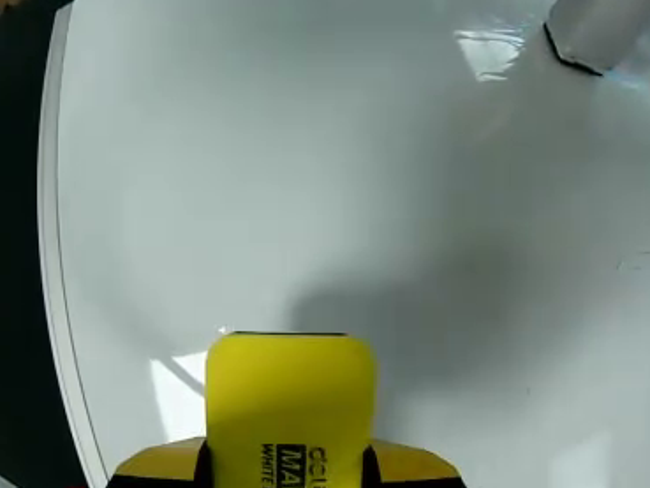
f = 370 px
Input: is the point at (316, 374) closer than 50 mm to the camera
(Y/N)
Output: N
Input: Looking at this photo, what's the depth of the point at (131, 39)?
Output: about 201 mm
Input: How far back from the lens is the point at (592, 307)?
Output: about 174 mm
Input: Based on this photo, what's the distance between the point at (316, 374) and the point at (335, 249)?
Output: about 92 mm
